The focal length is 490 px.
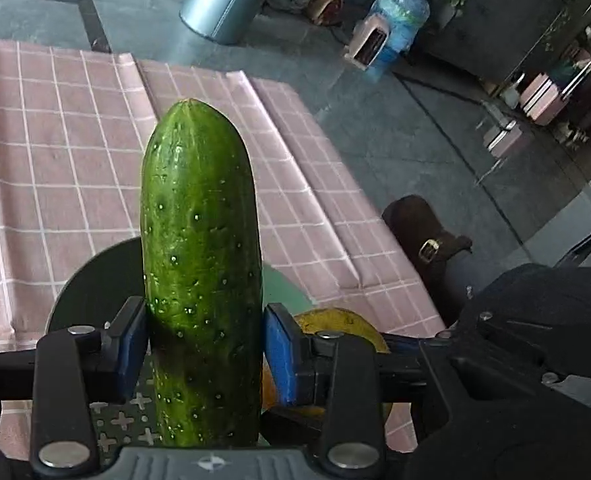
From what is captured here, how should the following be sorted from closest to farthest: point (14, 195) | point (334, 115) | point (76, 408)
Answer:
point (76, 408) < point (14, 195) < point (334, 115)

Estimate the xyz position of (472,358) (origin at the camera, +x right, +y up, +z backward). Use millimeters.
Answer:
(37, -25, -95)

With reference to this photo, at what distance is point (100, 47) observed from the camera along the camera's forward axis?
1198 mm

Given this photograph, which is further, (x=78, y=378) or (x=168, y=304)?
(x=168, y=304)

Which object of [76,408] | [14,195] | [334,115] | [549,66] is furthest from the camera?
[549,66]

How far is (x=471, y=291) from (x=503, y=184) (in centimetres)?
192.7

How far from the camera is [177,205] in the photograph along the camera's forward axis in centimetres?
11.9

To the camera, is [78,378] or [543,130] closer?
[78,378]

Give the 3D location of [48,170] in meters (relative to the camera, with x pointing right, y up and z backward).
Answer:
(-0.203, 0.056, -0.368)

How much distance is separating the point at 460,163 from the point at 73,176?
6.791 feet

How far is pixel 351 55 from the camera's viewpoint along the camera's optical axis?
2146mm

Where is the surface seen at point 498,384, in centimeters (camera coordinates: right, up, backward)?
(4.0, -2.8, -8.6)

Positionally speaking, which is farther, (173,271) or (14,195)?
(14,195)

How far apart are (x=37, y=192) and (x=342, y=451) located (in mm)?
358

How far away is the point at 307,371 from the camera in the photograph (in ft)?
0.350

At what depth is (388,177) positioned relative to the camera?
5.476 ft

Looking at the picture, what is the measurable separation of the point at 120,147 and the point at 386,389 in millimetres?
396

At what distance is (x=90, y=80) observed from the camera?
1.516ft

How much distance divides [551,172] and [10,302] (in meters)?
3.786

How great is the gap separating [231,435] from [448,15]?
282.3cm

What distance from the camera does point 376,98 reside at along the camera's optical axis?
81.28 inches

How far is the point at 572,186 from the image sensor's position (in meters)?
3.591

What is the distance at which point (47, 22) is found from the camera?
1134 millimetres
